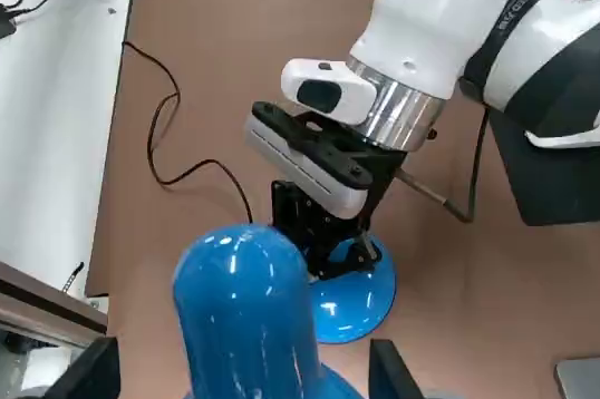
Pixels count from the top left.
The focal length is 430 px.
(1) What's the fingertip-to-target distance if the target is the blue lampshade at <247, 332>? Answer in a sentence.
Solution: The blue lampshade at <247, 332> sits 0.012 m from the gripper's fingertips.
